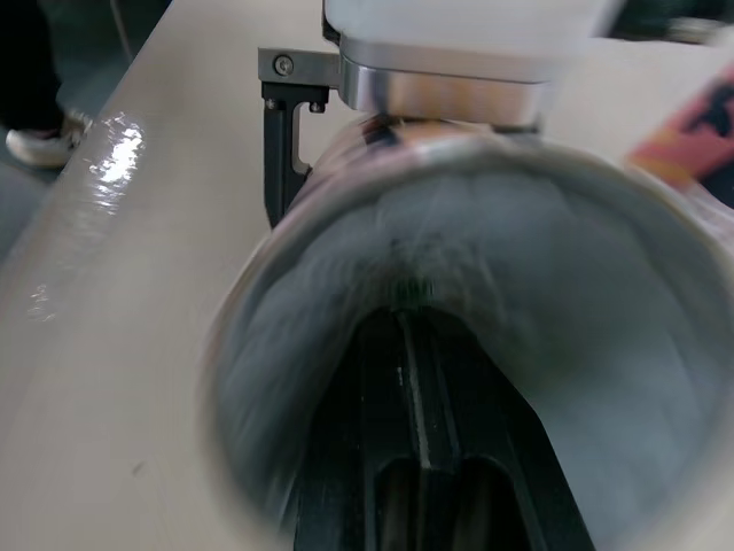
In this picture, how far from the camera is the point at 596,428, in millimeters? 81
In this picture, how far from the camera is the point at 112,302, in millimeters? 173
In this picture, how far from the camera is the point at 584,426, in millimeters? 83
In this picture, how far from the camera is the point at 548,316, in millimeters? 88
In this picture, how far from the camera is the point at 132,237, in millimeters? 185
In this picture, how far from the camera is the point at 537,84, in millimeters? 72
